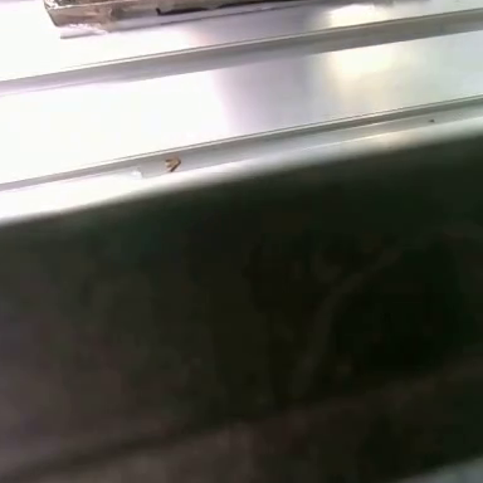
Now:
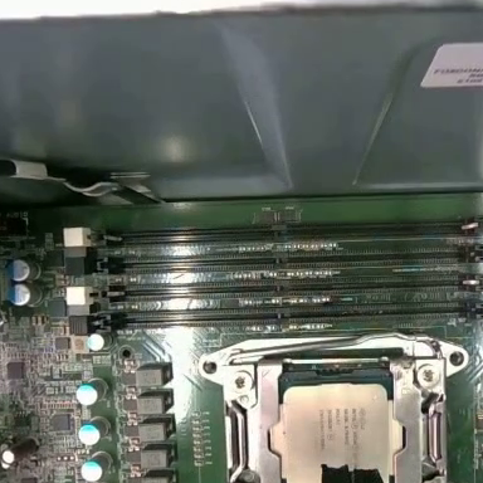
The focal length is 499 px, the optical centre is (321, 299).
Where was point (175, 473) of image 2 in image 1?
out of view
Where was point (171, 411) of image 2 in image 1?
out of view
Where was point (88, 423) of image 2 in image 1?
out of view
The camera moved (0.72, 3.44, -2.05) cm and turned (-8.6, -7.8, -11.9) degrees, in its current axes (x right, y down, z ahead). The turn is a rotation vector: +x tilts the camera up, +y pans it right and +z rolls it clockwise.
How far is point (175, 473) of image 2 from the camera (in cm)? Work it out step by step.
Same point in image 1: out of view, so can't triangulate
Depth ~ 19.5 cm
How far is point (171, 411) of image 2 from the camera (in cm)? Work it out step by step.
Same point in image 1: out of view, so can't triangulate
Depth ~ 19.4 cm
